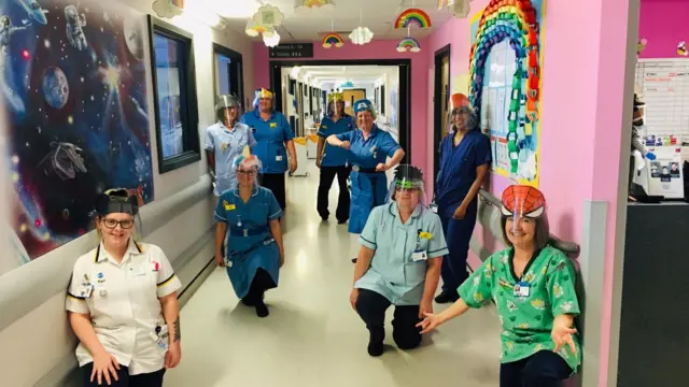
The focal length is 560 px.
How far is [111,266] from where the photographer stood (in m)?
2.41

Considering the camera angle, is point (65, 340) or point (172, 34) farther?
point (172, 34)

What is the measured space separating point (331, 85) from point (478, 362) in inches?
1011

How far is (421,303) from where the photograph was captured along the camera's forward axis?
3090 mm

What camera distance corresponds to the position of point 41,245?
2289 millimetres

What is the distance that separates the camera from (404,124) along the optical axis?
8.32 m

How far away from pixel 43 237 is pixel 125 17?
1.60 m

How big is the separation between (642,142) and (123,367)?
7.93ft

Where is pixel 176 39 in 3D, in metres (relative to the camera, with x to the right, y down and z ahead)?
(-1.38, -1.26, 4.58)

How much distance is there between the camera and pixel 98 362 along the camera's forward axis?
2324 millimetres

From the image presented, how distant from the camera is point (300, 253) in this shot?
5.46 m

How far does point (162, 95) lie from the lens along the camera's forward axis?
180 inches

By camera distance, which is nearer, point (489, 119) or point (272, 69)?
point (489, 119)

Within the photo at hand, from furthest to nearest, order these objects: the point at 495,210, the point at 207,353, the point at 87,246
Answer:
the point at 495,210 > the point at 207,353 > the point at 87,246

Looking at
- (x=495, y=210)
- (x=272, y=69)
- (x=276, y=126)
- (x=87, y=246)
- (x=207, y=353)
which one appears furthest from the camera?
(x=272, y=69)

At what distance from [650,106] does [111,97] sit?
279 cm

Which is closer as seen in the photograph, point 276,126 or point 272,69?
point 276,126

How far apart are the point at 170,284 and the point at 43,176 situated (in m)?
0.70

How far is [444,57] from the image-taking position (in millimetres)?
6570

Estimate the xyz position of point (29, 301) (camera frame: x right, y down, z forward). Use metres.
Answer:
(-1.18, 0.41, 2.11)

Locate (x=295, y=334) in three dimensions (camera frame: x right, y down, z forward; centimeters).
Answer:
(-31, 89, 354)

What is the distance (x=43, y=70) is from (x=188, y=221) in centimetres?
226

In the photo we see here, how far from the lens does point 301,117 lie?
17.5 meters
